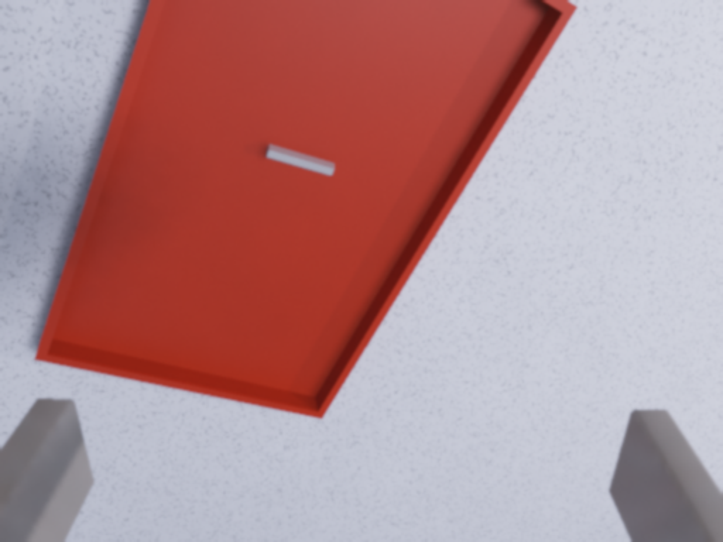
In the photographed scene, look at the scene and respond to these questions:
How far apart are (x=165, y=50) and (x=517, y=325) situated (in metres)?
0.299

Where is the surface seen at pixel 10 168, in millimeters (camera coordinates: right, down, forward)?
(-180, -52, 319)

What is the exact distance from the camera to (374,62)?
0.325 meters

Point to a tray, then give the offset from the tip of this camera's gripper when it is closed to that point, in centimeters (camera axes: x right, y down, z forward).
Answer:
(260, 233), offset (-5.8, -5.0, 26.3)

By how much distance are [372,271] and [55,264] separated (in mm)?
186

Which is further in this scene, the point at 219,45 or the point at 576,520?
the point at 576,520

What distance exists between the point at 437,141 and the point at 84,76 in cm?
18.7

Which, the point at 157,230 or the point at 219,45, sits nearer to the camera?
the point at 219,45

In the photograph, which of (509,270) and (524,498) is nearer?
(509,270)

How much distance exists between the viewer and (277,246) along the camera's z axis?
1.225 ft

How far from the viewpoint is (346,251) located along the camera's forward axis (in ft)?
1.266

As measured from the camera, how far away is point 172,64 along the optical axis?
30.4cm

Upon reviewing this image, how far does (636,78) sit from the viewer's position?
1.198 feet

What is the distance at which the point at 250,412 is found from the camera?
17.66 inches

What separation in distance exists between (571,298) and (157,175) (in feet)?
0.972

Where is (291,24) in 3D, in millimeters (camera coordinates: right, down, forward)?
(-34, -121, 306)

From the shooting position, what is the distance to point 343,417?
471mm

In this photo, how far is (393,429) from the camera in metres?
0.491
